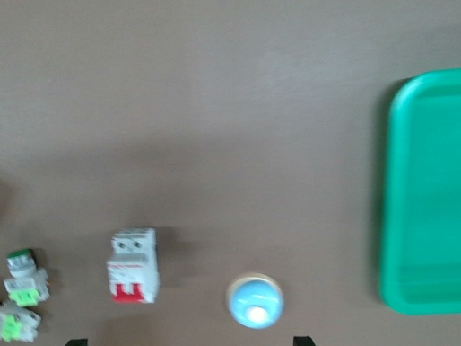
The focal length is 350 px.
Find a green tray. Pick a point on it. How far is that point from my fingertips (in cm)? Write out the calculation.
Where the fingertips would meet: pixel (190, 343), depth: about 16.4 cm
Green tray: pixel (439, 247), depth: about 40.7 cm
Forward = object depth - fingertip depth = 40.7 - 16.4 = 24.3 cm
Right of the fingertips: about 27.8 cm
Down from the fingertips: about -2.4 cm
Straight-line distance = sqrt(forward^2 + right^2 + down^2) = sqrt(24.3^2 + 27.8^2 + (-2.4)^2) = 37.0 cm
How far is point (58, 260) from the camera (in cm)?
43.1
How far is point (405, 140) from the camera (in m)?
0.351
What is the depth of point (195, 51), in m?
0.358
